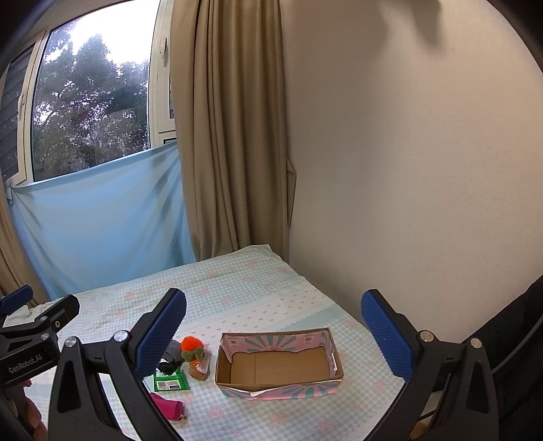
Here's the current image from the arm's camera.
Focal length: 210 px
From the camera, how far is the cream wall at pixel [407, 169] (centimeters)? Approx. 51 cm
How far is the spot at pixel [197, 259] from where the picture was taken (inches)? Approx. 44 in
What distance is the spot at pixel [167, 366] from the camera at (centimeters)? Approx. 47 cm
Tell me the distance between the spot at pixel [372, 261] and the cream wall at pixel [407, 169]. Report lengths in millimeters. Approx. 359 mm
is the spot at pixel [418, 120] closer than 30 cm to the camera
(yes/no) No
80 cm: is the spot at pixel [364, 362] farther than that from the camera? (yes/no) No
